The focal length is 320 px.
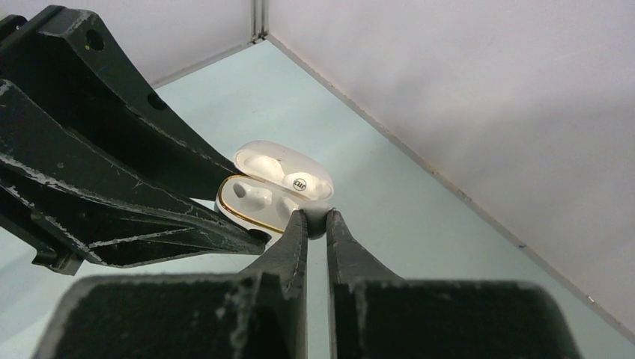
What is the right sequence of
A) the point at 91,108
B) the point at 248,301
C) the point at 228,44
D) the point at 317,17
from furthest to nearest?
the point at 228,44 > the point at 317,17 > the point at 91,108 > the point at 248,301

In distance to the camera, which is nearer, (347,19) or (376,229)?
(376,229)

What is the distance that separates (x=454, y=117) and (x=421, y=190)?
0.148 m

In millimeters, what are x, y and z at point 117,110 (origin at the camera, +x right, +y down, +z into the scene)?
(-88, -31, 139)

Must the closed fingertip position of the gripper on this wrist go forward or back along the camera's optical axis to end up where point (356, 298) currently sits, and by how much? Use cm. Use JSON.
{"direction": "back", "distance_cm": 10.9}

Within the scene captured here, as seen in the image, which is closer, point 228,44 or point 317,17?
point 317,17

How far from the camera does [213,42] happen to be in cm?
75.8

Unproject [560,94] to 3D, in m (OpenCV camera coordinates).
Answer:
(0.330, -0.119, 0.437)

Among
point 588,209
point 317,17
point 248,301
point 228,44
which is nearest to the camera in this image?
point 248,301

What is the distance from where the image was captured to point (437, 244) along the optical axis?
0.571 m

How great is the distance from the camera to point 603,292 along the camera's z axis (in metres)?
0.553

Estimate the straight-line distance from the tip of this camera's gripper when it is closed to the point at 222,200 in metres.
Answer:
0.046

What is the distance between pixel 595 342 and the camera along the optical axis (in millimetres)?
524

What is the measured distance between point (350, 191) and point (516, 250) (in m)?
0.323

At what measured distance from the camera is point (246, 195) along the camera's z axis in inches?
6.11

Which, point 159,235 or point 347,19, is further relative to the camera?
point 347,19

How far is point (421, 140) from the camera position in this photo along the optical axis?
2.148 ft

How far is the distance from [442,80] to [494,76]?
8.6 cm

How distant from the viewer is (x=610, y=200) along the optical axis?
1.528ft

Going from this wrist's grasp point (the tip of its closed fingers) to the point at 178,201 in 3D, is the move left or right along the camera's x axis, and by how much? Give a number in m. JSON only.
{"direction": "left", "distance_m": 0.061}

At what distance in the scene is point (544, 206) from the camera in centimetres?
54.3

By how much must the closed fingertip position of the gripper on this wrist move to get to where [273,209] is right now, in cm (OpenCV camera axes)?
(-2.2, -0.3, 0.7)

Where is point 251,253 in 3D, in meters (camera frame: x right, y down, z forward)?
(-0.036, 0.038, 0.169)

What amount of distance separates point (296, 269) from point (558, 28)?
489mm

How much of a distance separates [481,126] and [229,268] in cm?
47.3

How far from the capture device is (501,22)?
1.443 ft

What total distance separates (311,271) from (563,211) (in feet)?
1.393
